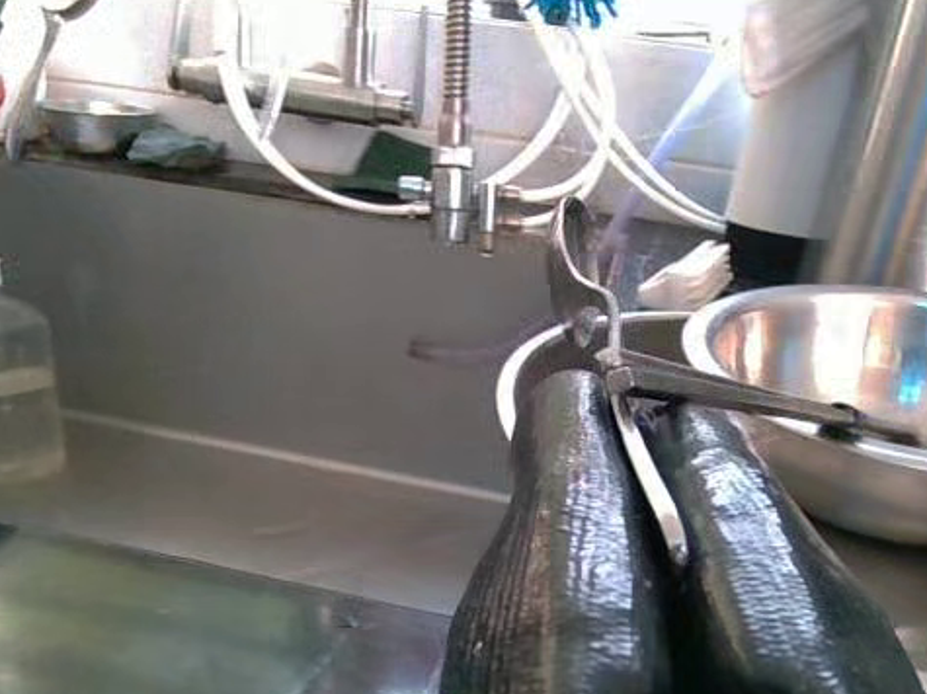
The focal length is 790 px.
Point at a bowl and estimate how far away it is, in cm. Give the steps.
Position in the image: (96, 127)
Edge pixels: (45, 126), (153, 126)
Size in pixels = 153 - 45 = 108 px
Real size: about 8.1 cm
Distance from the camera = focal length * real size / size in pixels = 790 * 8.1 / 108 = 59.2 cm
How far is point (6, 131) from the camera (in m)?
0.58
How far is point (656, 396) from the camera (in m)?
0.09
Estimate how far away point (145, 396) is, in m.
0.64
